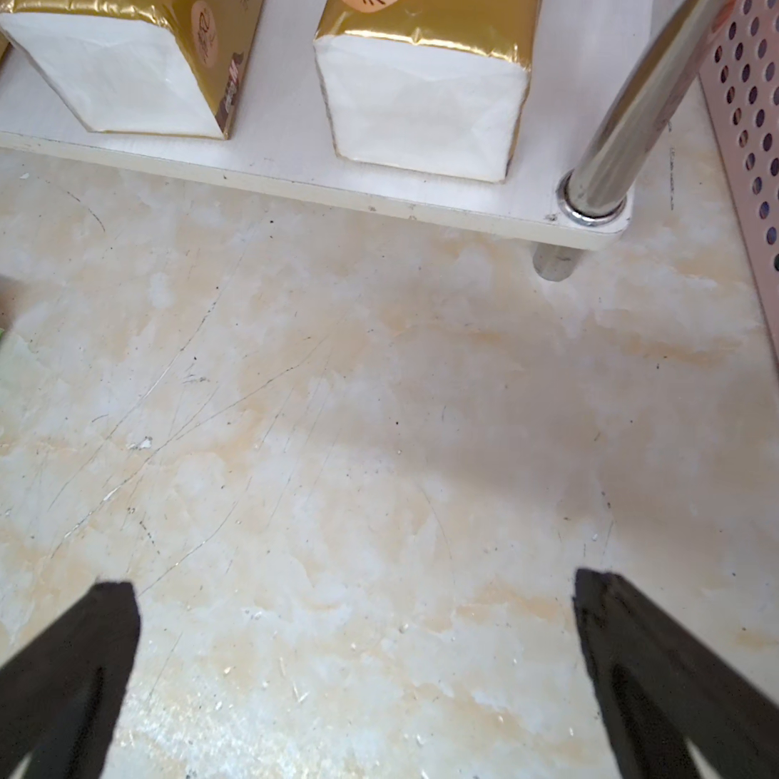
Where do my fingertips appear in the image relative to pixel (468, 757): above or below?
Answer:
above
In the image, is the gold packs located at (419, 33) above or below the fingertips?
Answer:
above
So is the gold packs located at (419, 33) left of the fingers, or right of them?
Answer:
right
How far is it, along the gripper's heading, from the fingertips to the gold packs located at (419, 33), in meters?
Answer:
0.144 m
